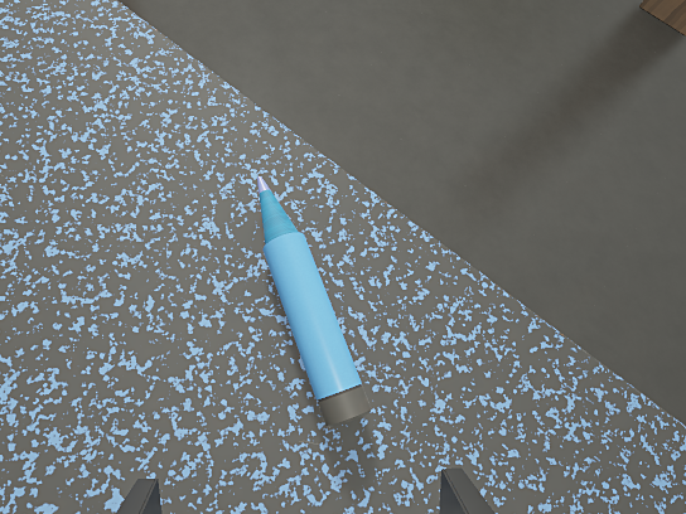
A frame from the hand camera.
How much farther forward along the gripper's axis is the marker than the fingertips (cm)? No need to be exact. Roughly 5 centimeters.
How far laterally do the gripper fingers have to travel to be aligned with the surface at (188, 369) (cm)? No need to be exact. Left: 4 centimeters.
What move in the gripper's own frame would carry the fingertips to the surface at (409, 362) (cm)? No need to be exact. Right: 5 centimeters, up: 1 centimeter, forward: 7 centimeters.
